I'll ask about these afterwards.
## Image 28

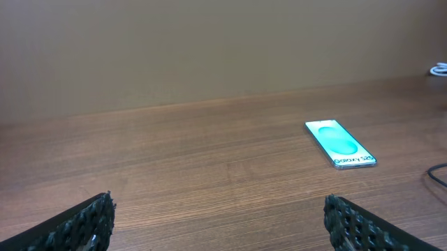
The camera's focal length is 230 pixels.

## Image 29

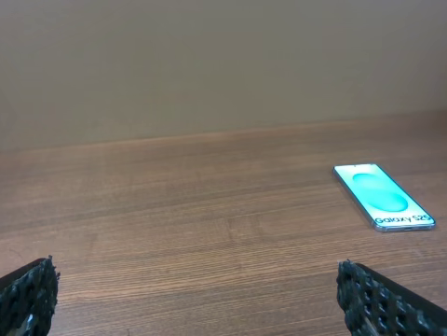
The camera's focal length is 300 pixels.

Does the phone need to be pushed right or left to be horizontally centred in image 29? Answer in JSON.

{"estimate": "left"}

